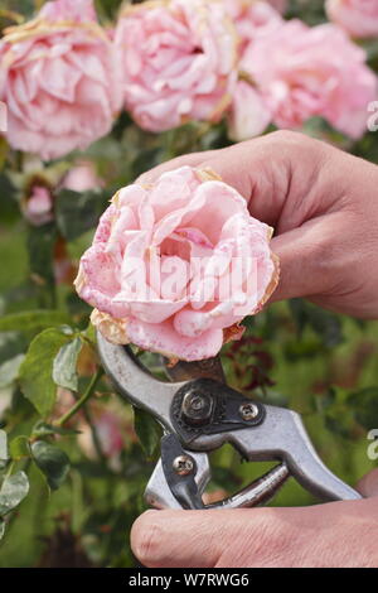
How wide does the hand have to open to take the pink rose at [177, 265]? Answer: Approx. 7.2 centimetres
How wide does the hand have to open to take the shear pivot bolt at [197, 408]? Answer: Approx. 1.4 centimetres
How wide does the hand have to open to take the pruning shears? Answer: Approx. 5.5 centimetres
